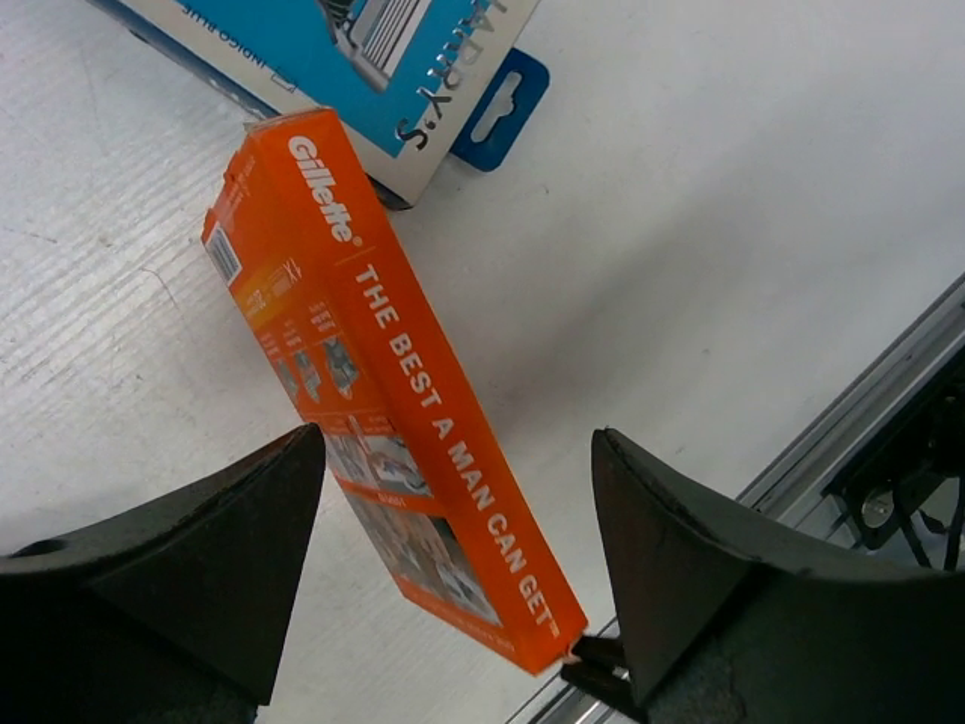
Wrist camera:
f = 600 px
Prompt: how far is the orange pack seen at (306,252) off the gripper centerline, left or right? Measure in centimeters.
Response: 3.6 centimeters to the left.

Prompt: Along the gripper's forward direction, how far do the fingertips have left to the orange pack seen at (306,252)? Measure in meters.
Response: About 0.028 meters.

